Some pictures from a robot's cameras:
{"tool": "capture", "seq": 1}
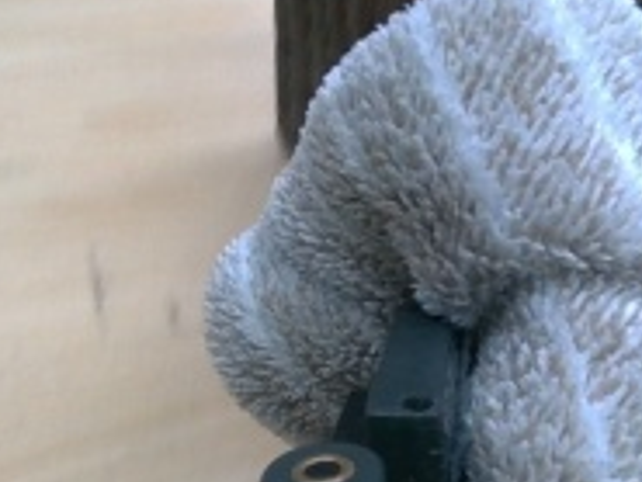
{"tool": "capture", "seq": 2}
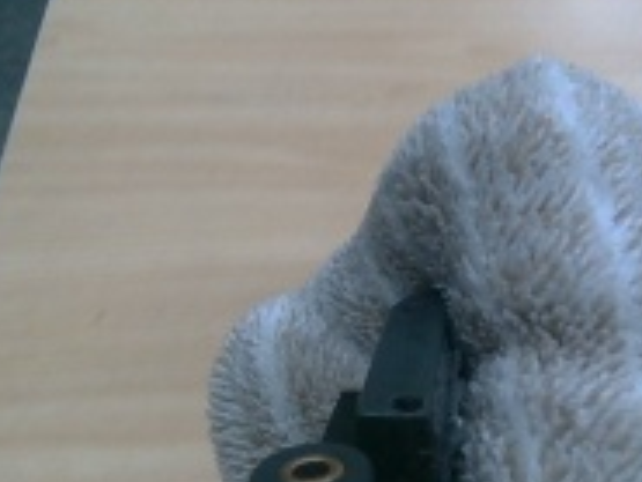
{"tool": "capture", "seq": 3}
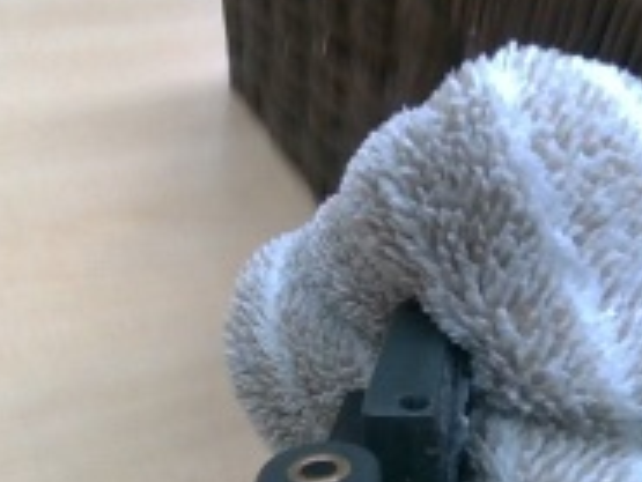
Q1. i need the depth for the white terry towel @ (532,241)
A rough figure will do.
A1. approximately 9 centimetres

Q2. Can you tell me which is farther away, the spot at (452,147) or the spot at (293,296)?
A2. the spot at (293,296)

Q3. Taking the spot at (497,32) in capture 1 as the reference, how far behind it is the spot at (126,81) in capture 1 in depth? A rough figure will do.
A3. approximately 27 centimetres

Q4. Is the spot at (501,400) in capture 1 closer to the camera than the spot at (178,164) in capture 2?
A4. yes

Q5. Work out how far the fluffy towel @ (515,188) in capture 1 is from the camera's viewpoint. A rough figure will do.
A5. approximately 9 centimetres

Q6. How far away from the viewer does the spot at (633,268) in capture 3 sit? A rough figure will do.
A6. approximately 8 centimetres

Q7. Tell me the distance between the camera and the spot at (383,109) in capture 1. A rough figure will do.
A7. approximately 10 centimetres

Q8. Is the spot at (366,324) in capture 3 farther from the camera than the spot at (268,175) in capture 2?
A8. no

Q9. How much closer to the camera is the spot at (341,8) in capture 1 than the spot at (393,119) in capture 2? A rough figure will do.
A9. 4 centimetres

